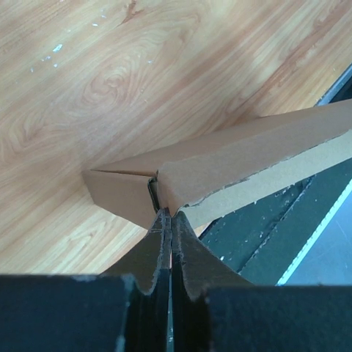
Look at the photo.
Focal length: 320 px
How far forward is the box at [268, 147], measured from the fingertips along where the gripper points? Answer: roughly 3.8cm
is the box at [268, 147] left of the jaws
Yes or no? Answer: no
